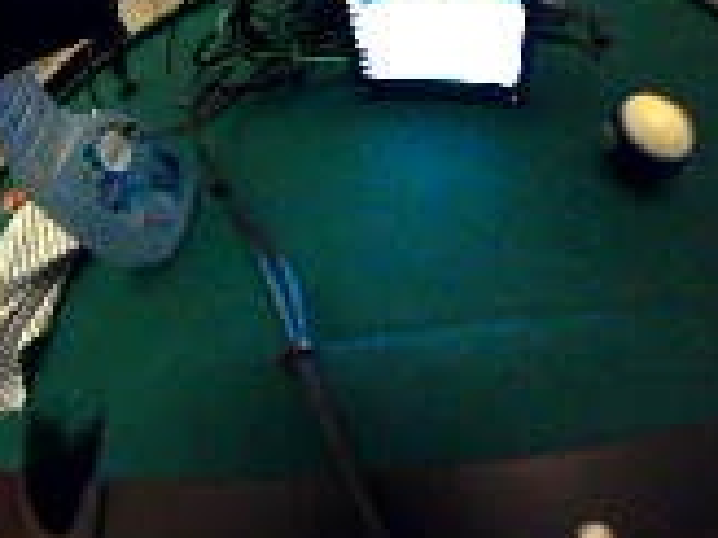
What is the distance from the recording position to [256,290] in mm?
228

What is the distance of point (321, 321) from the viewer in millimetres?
211

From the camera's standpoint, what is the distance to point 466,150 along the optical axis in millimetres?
245

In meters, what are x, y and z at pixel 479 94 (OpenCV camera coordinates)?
(0.092, -0.145, 0.260)

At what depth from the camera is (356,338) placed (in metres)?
0.20

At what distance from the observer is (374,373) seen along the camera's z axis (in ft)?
0.63

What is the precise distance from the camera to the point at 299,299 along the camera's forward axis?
21.9 centimetres

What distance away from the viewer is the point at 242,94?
0.34 m

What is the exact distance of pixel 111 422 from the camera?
0.21 m

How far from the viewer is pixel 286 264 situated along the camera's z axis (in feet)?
0.77
